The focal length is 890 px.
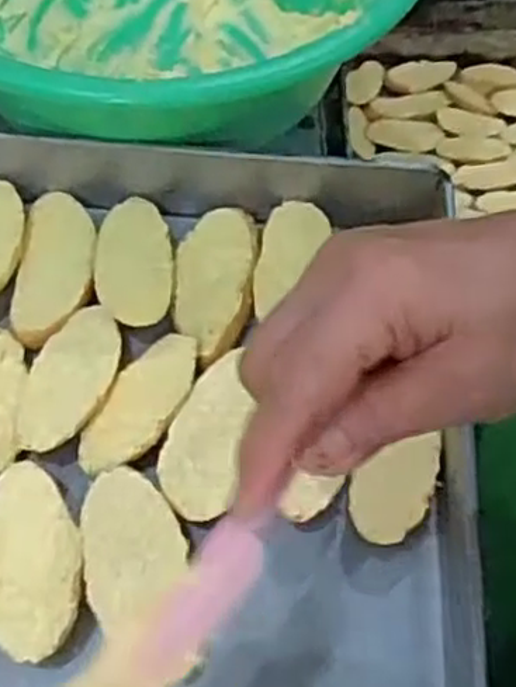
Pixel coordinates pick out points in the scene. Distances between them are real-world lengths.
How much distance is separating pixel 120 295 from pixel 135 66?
0.192m

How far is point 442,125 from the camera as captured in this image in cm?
101.6

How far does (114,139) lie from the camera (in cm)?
45.4

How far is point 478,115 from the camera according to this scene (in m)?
1.026

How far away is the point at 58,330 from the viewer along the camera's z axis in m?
0.443

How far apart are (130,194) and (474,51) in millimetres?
737

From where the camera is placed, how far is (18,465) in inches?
16.13

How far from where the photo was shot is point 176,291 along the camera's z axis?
45.3 centimetres

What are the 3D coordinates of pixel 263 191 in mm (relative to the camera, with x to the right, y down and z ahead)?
(3, -82, 477)

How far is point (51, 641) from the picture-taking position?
0.369m

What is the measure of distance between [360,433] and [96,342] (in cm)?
19.7

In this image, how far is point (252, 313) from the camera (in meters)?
0.454

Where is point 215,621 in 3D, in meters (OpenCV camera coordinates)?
(-0.011, 0.072, 0.248)

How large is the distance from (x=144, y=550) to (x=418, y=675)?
0.394ft

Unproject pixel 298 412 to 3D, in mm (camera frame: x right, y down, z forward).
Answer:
(11, 19, 260)

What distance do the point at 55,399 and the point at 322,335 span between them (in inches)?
7.88

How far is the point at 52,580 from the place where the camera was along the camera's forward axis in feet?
1.256

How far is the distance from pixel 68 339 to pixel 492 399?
0.239 meters

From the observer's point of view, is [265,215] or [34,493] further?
[265,215]

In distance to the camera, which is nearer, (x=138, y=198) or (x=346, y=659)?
(x=346, y=659)

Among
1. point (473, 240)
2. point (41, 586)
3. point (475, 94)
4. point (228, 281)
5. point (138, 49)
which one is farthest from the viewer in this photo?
point (475, 94)

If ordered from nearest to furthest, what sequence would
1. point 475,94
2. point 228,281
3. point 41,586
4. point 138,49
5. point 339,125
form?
1. point 41,586
2. point 228,281
3. point 138,49
4. point 339,125
5. point 475,94
